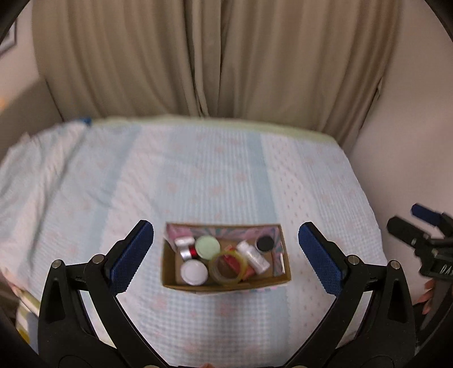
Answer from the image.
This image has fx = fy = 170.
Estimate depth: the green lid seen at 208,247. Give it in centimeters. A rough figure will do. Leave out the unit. 46
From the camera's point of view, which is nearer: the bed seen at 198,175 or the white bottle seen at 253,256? white bottle
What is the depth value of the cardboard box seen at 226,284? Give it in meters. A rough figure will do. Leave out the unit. 0.39
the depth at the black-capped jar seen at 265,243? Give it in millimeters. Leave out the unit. 473
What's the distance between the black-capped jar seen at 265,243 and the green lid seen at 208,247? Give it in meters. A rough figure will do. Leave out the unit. 0.17
